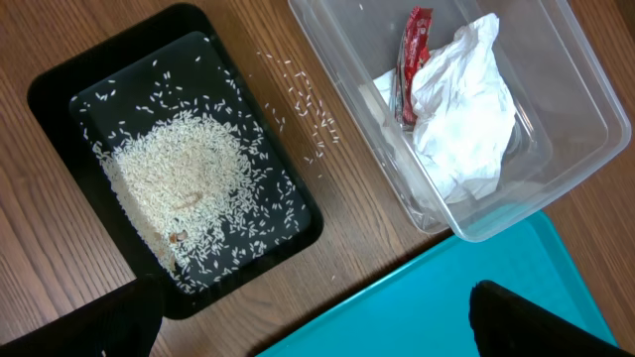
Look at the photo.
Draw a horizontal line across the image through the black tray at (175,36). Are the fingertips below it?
yes

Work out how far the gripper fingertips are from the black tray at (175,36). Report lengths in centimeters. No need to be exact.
34

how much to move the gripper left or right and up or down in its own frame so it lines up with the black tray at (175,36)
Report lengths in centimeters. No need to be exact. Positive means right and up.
-15, 6

